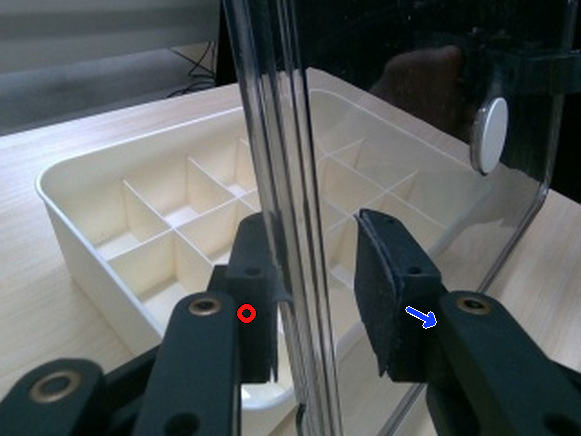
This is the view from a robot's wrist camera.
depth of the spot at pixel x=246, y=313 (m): 0.078
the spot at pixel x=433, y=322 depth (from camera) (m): 0.076
